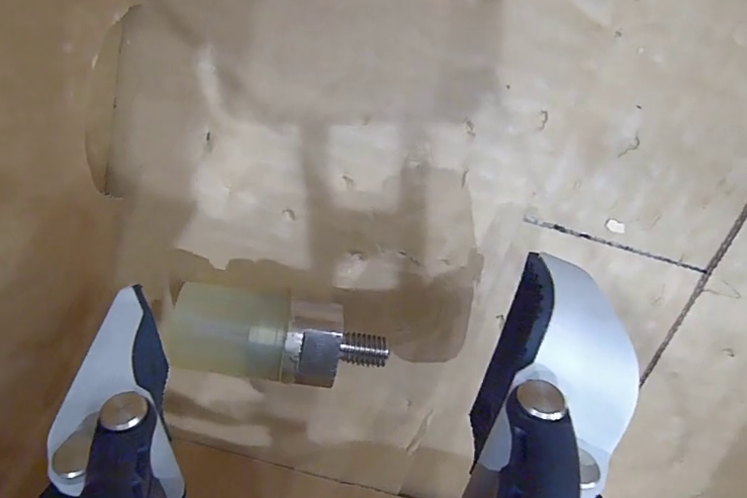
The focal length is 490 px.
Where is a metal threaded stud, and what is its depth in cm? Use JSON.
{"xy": [272, 336], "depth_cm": 13.5}
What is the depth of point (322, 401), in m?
0.17
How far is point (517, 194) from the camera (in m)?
0.14
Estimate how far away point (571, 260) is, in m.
0.14
